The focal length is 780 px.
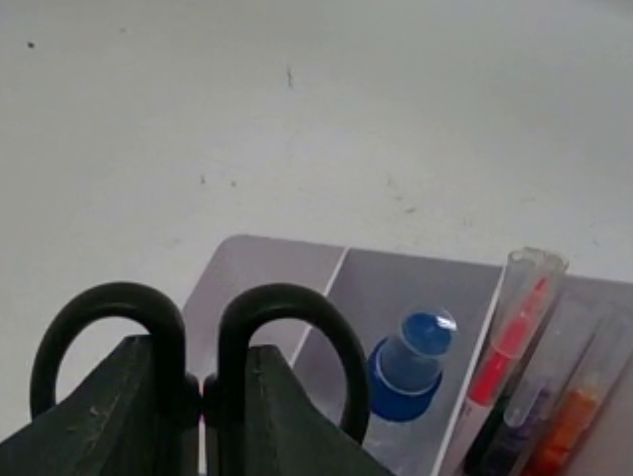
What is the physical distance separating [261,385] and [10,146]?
328mm

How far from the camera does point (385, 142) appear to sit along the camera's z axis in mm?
431

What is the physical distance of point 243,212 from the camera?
1.286 ft

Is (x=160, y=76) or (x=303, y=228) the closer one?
(x=303, y=228)

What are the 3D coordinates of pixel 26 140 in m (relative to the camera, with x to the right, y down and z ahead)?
(-0.154, -0.052, 0.401)

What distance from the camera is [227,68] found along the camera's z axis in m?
0.449

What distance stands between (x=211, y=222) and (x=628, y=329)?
208 millimetres

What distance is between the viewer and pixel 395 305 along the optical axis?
282 millimetres

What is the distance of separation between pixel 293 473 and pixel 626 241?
0.366m

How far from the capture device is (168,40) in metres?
0.456

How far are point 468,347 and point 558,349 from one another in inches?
1.02

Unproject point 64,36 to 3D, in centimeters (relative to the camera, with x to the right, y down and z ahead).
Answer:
(-14.8, -11.8, 44.8)

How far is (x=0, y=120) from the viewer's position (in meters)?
0.406

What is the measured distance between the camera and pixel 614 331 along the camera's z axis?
9.44 inches

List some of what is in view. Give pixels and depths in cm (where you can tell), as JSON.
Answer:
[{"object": "small scissors", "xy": [285, 347]}, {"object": "white divided box", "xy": [275, 267], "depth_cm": 29.7}]

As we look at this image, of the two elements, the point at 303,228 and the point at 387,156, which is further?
the point at 387,156

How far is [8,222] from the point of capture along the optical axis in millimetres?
370

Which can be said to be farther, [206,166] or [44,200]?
[206,166]
